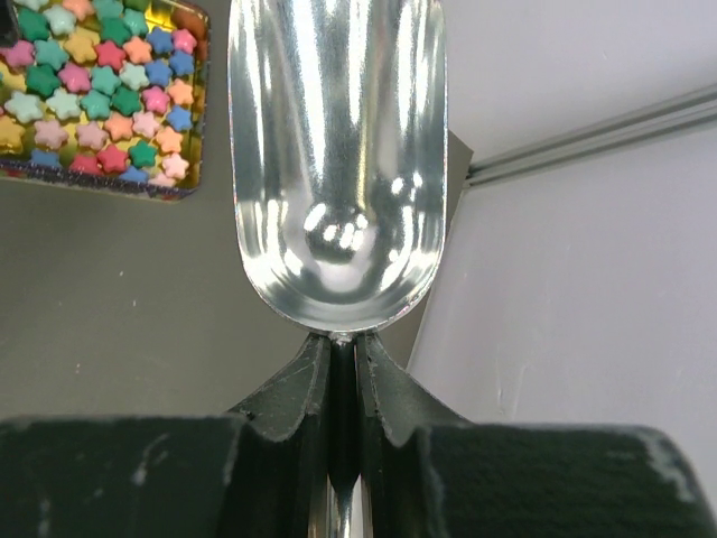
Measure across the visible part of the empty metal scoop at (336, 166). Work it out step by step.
Physical span: about 6.3 cm
Endpoints: (234, 166), (445, 166)
Span in pixels = 445 - 234 = 211 px
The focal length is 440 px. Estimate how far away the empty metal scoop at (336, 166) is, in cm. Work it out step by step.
Depth = focal length * physical span / span in pixels = 440 * 6.3 / 211 = 13.1 cm
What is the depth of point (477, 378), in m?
0.534
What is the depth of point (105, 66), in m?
0.372
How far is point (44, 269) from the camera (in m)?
0.358
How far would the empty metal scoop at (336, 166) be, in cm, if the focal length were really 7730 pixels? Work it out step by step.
Depth = focal length * physical span / span in pixels = 7730 * 6.3 / 211 = 230.8 cm
